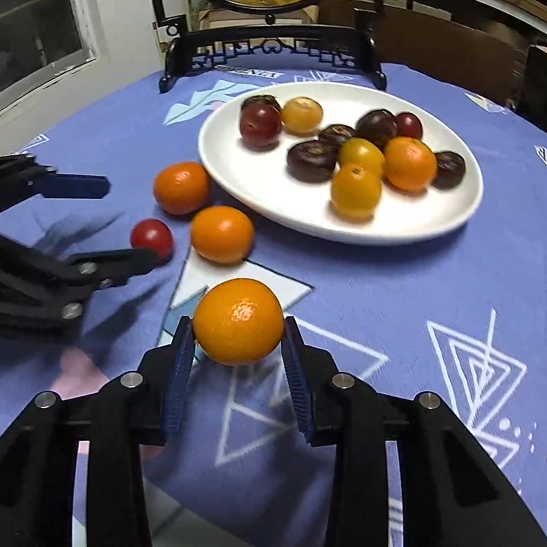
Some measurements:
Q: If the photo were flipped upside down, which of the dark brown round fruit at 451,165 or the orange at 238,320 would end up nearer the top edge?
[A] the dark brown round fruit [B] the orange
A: [B]
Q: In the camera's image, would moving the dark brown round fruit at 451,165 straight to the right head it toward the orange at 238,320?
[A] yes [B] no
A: [B]
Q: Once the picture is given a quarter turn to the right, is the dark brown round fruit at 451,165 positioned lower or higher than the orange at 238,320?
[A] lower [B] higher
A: [A]
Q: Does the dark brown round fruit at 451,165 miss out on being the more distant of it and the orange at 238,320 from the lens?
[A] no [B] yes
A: [A]
